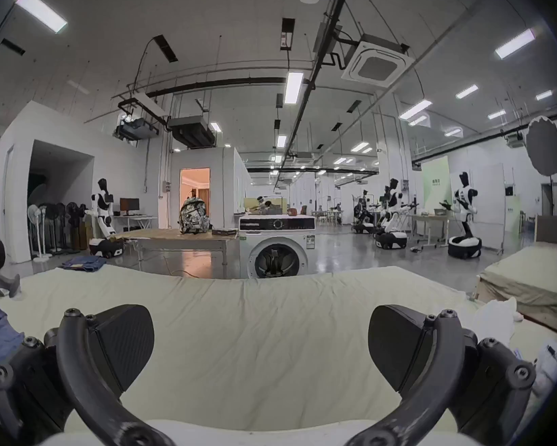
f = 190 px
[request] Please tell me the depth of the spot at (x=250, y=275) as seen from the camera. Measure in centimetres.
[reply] Roughly 146.3 cm.
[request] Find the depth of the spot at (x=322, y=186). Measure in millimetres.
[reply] It's about 7634 mm away.
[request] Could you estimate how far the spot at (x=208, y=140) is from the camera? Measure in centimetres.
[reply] Its depth is about 565.7 cm.
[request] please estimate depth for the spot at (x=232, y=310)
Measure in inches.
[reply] About 23.3 in.
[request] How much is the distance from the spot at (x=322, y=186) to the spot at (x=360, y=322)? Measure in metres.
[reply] I get 7.507 m.
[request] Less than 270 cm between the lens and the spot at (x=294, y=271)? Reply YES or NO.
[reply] YES
